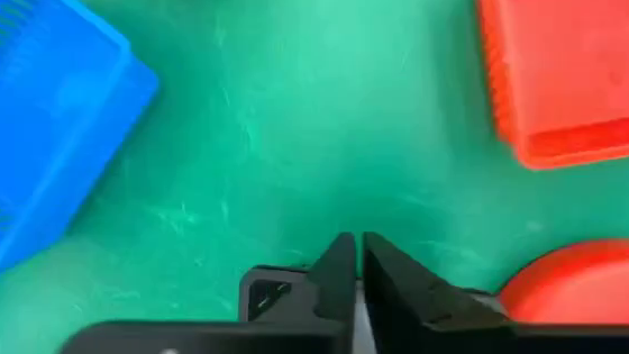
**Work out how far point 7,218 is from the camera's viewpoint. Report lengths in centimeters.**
22.2cm

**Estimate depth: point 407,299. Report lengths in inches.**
2.6in

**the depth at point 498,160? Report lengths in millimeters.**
201mm

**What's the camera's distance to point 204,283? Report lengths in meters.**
0.223m

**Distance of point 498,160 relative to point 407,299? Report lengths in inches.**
6.5in

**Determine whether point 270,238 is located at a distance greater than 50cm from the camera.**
no

